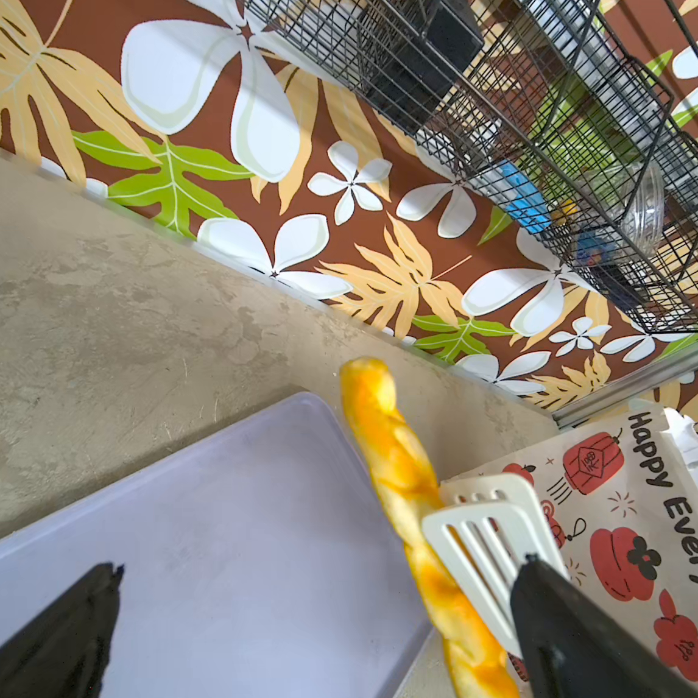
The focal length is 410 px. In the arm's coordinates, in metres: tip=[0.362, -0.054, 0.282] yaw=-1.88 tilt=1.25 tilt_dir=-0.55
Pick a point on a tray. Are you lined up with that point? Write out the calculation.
Tray: pixel (274, 626)
Spot straight below the gripper: (91, 675)
Offset right in the image ≈ 0.128 m
Offset up in the image ≈ 0.036 m
Image right, in the arm's axes = (cos(yaw), sin(yaw)) = (cos(-1.88), sin(-1.88)) = (-0.304, -0.953)
Image up, in the arm's axes = (-sin(yaw), cos(yaw)) = (0.953, -0.304)
Move = offset right · image right + offset up · image up = 0.128 · (-0.304, -0.953) + 0.036 · (0.953, -0.304) = (-0.005, -0.133) m
Goal = tip + move = (0.362, -0.054) + (-0.005, -0.133) = (0.357, -0.187) m
Distance to move = √((-0.005)² + (-0.133)²) = 0.133 m
Lined up (within 0.02 m)? 0.133 ≥ 0.02, so no
